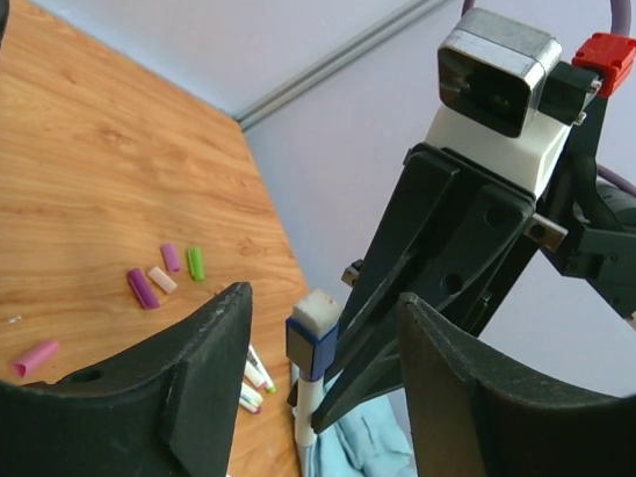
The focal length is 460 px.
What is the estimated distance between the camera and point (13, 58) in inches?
16.59

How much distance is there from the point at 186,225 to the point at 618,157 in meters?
0.65

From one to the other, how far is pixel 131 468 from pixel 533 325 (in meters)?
0.77

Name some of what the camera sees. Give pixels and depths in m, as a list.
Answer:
- blue cloth [365,454]: 0.596 m

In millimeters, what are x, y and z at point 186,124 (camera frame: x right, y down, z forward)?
(-195, -169, 675)

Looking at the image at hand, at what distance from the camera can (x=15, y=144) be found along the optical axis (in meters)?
0.38

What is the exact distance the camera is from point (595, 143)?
0.25 meters

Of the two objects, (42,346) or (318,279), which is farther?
(318,279)

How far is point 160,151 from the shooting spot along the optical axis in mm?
577

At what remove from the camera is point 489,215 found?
185 mm

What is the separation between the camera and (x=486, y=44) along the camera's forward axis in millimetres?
171

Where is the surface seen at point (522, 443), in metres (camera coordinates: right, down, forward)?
(0.025, 0.025, 0.054)

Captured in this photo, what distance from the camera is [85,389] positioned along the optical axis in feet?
0.21

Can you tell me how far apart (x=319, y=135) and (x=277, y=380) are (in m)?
0.49

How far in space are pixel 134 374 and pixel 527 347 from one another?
76.2 cm

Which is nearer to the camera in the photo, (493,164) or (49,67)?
(493,164)

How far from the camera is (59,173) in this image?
40.6cm

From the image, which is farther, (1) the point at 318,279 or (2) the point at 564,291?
(1) the point at 318,279
